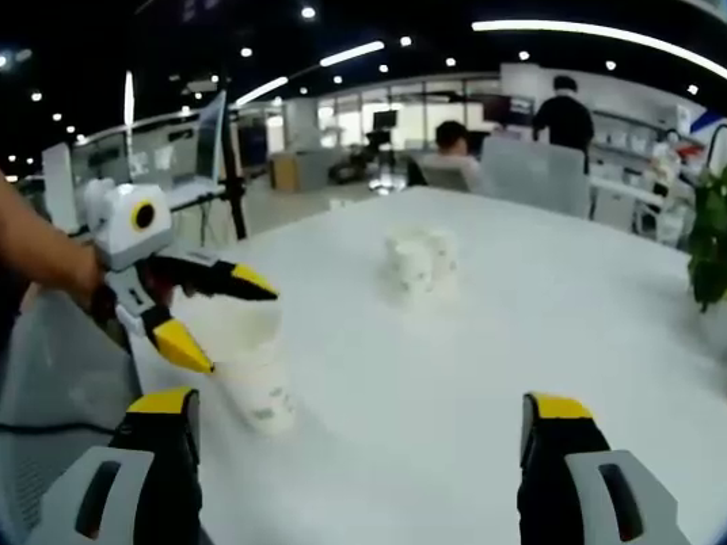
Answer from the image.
Can you tell how far the spot at (383, 281) is from the camera?
The camera is 484 mm from the spot at (383, 281).
Distance of the spot at (248, 435) relative to the spot at (383, 281)?
About 328 mm.
How far away does the spot at (488, 79) sit from the point where this was shot?
Approximately 4331 mm.
How far off is the spot at (248, 435) from whoever took this picture?
Around 221 mm.
